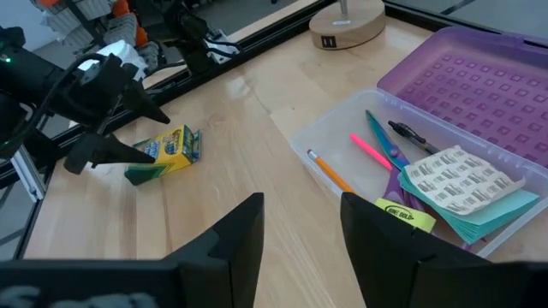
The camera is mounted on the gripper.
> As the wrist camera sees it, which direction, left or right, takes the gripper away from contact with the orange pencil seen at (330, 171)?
Left
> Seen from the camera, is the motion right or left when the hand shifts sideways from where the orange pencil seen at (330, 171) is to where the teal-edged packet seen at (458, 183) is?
Right
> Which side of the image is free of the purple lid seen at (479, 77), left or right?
Left
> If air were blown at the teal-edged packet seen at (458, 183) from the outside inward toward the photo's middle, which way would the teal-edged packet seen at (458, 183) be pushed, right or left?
Left
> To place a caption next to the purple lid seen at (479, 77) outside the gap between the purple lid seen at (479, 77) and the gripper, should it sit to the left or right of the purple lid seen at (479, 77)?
Right
